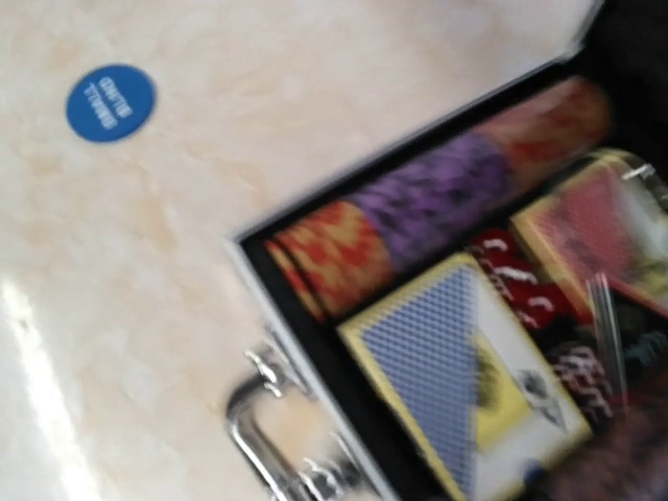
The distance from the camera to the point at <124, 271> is 24 cm.
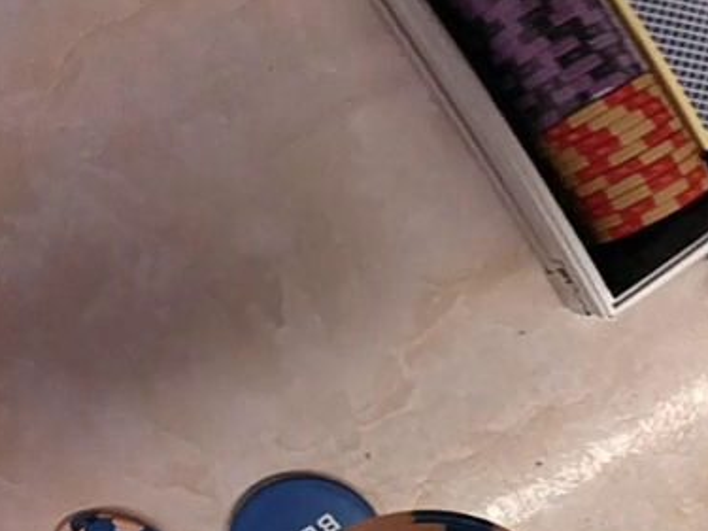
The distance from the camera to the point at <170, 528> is 20 cm.
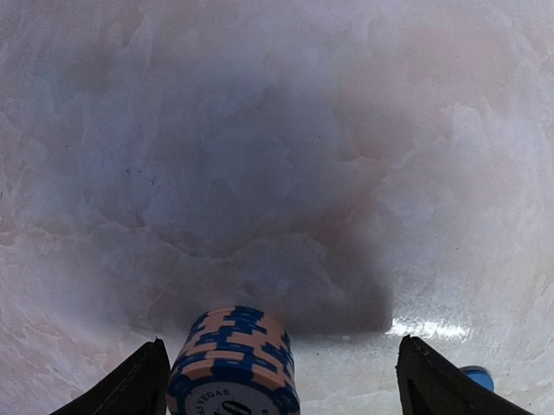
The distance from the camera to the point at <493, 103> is 9 cm.
